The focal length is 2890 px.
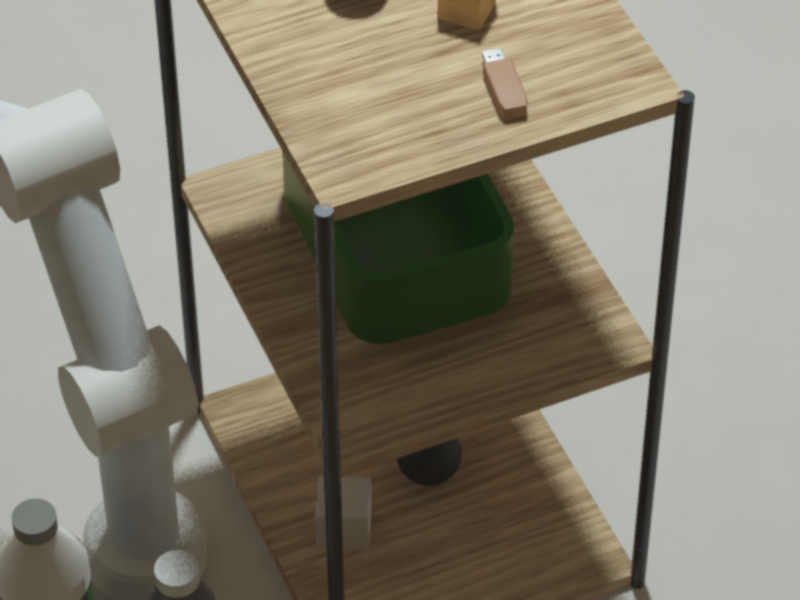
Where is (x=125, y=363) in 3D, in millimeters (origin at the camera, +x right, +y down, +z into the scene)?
(-185, 43, 1950)

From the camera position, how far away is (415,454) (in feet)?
6.96

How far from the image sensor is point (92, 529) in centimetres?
210.1

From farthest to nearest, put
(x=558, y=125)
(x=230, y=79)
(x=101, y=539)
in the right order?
1. (x=230, y=79)
2. (x=101, y=539)
3. (x=558, y=125)

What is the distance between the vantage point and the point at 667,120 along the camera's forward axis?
95.68 inches

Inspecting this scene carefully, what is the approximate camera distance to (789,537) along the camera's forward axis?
2138 mm

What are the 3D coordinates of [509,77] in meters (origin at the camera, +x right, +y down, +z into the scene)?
(0.066, -0.134, 1.738)

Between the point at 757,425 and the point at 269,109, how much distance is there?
627mm

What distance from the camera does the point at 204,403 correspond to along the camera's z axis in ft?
7.25

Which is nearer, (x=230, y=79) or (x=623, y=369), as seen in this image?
(x=623, y=369)

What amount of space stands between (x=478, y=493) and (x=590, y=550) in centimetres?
9.7

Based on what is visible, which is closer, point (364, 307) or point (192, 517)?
point (364, 307)

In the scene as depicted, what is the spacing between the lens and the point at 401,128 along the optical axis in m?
1.72

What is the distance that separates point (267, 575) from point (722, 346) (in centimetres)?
41.4

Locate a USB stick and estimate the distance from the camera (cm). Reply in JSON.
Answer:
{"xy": [504, 84], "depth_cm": 173.4}

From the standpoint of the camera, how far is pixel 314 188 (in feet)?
5.55

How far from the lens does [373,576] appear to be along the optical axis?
6.889 ft

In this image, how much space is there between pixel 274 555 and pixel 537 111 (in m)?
0.52
